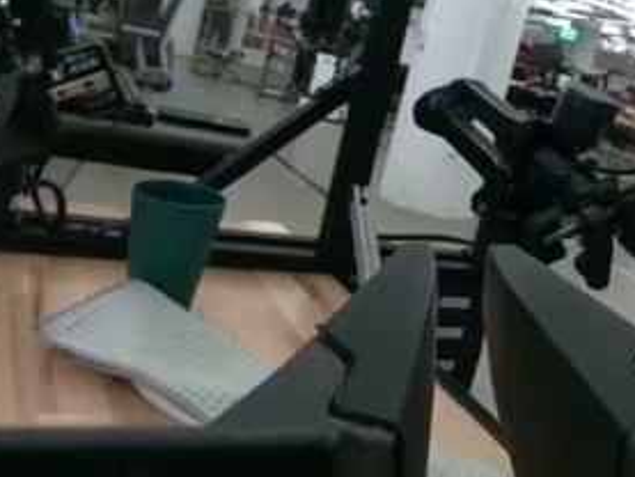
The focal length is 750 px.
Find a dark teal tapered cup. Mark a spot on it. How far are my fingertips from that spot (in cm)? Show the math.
Where the fingertips would meet: pixel (462, 275), depth: about 11.0 cm
Dark teal tapered cup: pixel (175, 205), depth: about 61.9 cm
Ahead = object depth - fingertip depth = 61.9 - 11.0 = 50.9 cm
Right of the fingertips: about -19.2 cm
Down from the fingertips: about 3.1 cm
Total distance = sqrt(ahead^2 + right^2 + down^2) = sqrt(50.9^2 + (-19.2)^2 + 3.1^2) = 54.5 cm
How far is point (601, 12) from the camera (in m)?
5.239
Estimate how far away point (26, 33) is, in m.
0.553
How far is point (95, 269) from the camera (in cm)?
71.9
